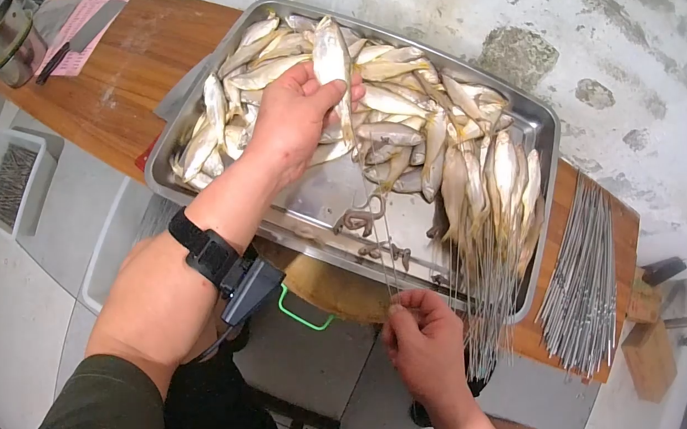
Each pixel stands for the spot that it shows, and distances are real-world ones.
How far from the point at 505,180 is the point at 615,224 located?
434 millimetres

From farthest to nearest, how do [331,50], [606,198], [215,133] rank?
[606,198] > [215,133] > [331,50]

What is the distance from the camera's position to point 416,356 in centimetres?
28.3

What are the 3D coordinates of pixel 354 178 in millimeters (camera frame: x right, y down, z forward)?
(16, -52, 498)

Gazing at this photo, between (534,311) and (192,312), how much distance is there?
559 mm

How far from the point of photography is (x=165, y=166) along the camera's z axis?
457mm

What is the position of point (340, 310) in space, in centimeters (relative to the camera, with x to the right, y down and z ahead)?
(-0.5, 13.1, 45.3)

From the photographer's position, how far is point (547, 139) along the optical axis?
51.1cm

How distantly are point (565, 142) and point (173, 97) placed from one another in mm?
789

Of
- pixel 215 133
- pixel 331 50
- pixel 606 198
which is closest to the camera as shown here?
pixel 331 50

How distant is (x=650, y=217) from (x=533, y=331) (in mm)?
507

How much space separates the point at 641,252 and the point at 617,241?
3.338 feet

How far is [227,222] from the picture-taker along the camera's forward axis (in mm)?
282

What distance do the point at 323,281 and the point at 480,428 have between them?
0.903ft

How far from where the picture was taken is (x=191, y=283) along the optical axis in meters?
0.26

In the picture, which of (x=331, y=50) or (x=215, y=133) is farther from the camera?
(x=215, y=133)

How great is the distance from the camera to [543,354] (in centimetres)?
51.6

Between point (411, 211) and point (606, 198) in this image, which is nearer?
point (411, 211)

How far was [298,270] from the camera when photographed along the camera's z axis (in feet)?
1.51

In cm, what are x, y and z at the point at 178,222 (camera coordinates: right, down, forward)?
(-14.8, 0.6, 28.0)

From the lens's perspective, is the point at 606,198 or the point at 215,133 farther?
the point at 606,198

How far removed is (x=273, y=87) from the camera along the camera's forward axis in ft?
1.02

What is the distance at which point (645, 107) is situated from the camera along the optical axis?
0.38m
